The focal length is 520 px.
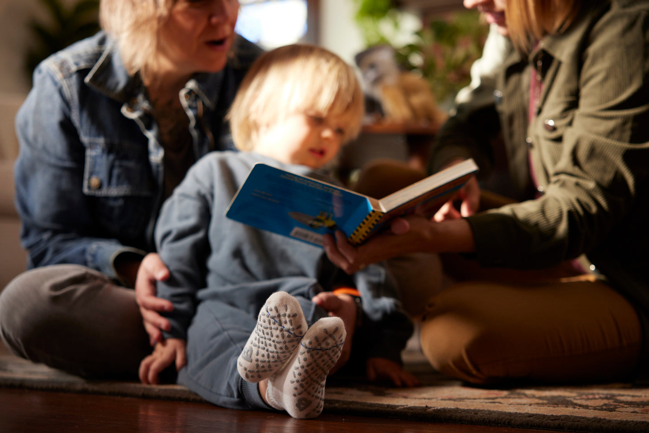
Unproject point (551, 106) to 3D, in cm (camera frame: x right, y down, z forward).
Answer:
(45, -22, 102)

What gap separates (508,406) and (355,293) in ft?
1.10

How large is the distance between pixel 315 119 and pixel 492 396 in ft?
1.93

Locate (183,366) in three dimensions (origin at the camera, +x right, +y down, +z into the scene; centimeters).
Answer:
(-23, 25, 86)

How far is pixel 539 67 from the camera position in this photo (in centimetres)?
105

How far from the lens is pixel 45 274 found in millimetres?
896

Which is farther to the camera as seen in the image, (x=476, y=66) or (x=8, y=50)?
(x=8, y=50)

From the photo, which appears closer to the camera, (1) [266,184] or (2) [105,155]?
(1) [266,184]

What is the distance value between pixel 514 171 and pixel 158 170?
82 centimetres

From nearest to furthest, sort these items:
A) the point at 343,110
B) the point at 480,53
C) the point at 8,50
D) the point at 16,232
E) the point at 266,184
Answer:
the point at 266,184, the point at 343,110, the point at 16,232, the point at 480,53, the point at 8,50

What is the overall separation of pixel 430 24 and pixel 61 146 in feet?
9.11

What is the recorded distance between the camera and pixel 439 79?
286 cm

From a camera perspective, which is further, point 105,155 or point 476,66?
point 476,66

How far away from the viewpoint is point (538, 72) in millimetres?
1060

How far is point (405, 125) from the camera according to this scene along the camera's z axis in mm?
2398

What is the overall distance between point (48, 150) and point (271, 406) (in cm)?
74

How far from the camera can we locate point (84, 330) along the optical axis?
2.89ft

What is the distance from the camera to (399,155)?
2.71 m

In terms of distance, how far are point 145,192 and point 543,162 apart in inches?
33.6

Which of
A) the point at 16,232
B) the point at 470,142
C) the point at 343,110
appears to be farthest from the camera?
the point at 16,232

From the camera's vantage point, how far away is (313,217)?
807mm

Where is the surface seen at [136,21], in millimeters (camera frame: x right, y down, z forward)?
(-384, -397, 1053)

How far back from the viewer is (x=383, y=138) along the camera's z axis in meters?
2.60
